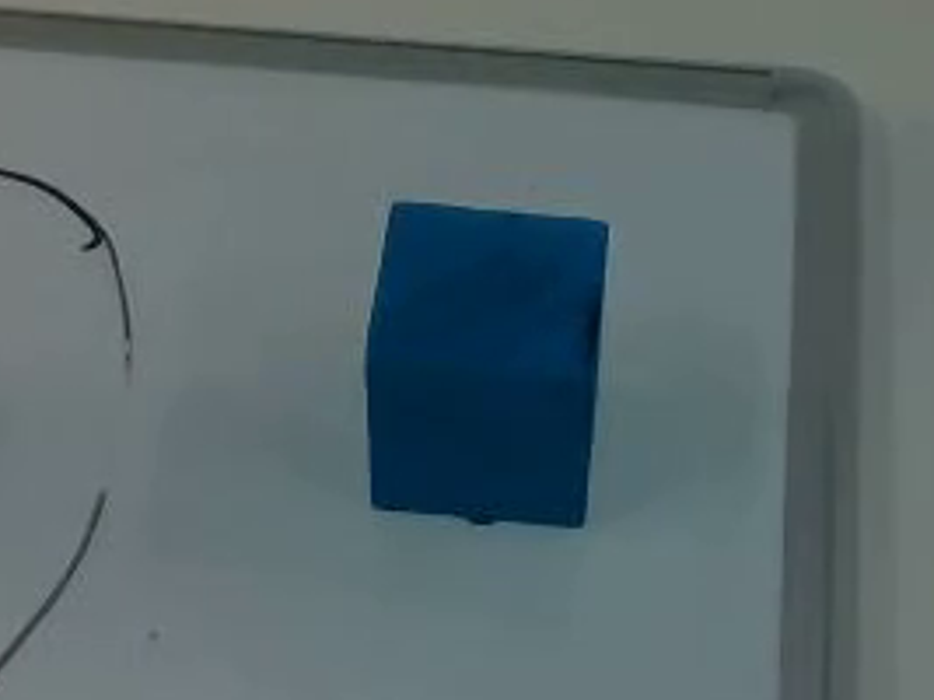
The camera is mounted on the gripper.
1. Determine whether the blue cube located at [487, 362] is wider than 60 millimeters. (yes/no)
No
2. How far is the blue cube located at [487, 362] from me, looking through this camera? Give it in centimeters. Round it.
Roughly 44 centimeters
